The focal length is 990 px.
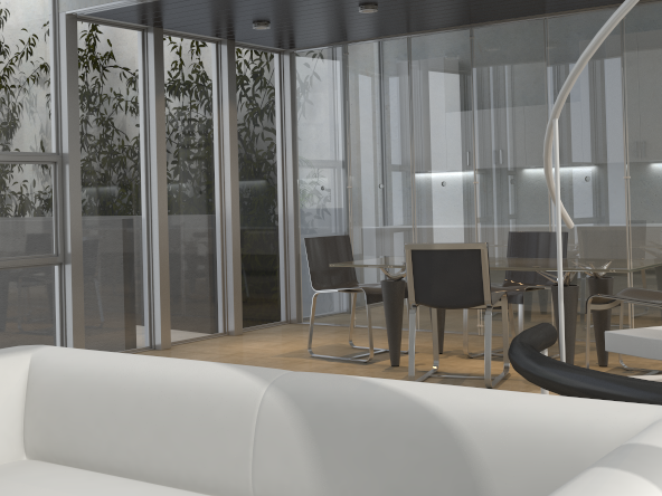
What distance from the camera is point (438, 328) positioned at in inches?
302

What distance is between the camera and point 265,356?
308 inches

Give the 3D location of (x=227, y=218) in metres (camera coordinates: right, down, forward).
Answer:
(-0.94, -0.27, 9.05)

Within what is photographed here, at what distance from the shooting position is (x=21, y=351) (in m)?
3.58

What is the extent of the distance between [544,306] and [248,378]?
18.7ft

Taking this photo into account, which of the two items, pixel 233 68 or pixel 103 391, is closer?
pixel 103 391

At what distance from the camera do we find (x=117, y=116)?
8058 mm

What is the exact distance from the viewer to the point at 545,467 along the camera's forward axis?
2333mm

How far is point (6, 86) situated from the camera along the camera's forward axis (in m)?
7.19

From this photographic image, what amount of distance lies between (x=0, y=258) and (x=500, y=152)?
411 cm

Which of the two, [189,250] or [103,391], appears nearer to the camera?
[103,391]

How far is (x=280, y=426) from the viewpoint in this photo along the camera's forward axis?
2803mm

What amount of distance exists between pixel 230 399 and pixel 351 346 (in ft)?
17.1

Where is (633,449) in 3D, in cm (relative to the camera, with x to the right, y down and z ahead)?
(60, 40, 198)

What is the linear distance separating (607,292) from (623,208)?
3.94 ft

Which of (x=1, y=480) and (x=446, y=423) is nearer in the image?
(x=446, y=423)

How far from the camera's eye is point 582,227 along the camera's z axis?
26.4 ft

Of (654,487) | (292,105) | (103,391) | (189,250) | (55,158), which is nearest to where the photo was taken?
(654,487)

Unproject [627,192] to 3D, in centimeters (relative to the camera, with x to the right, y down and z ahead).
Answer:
(234, -44, 777)

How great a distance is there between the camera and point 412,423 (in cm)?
257

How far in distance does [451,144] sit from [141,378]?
5.91m

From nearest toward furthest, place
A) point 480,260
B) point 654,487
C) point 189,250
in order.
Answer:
point 654,487
point 480,260
point 189,250

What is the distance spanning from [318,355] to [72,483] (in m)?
4.71
